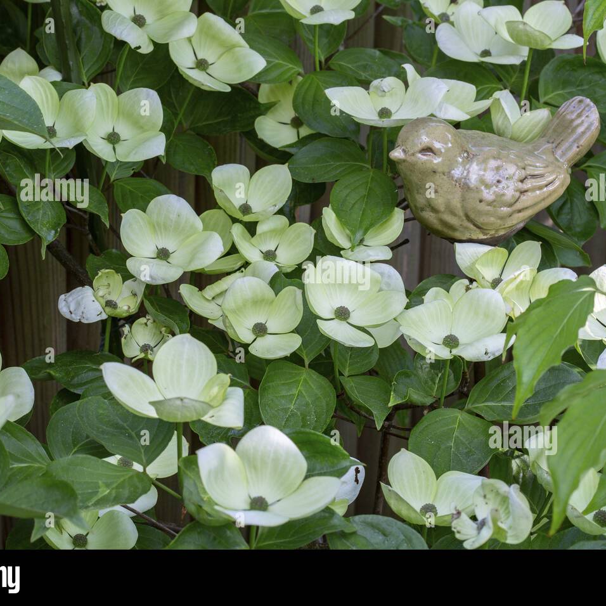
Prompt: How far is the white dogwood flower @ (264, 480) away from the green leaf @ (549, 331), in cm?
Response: 20.4 cm

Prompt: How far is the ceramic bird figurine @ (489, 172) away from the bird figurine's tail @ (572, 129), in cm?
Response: 9.6 cm

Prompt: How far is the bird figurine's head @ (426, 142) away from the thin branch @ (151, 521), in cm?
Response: 36.0 cm

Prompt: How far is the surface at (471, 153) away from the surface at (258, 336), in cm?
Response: 22.7 cm

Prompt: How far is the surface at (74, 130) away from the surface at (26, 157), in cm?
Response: 4.4 cm

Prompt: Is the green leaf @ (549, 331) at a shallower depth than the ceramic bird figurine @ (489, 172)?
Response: yes

